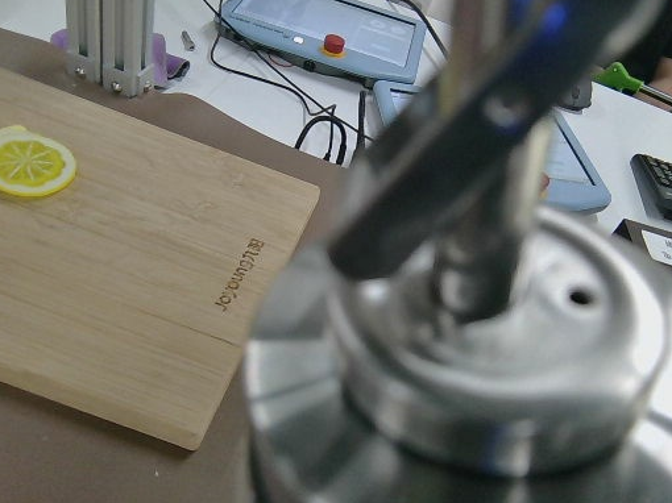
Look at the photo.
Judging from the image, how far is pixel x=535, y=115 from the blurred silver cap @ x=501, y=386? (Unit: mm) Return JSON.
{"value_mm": 44}
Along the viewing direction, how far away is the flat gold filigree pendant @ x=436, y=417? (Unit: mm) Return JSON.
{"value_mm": null}
